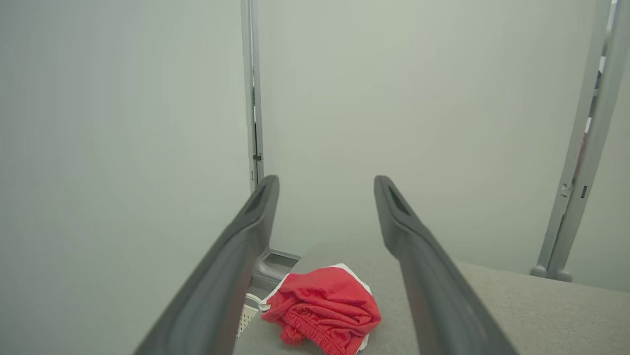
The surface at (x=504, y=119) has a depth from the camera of 647mm.
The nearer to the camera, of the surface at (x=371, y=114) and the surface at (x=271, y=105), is the surface at (x=371, y=114).
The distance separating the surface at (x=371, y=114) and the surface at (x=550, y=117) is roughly 469mm.
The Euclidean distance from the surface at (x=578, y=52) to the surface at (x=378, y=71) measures 492mm.
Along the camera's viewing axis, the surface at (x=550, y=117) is 606mm out.
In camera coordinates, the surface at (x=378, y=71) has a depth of 740mm.
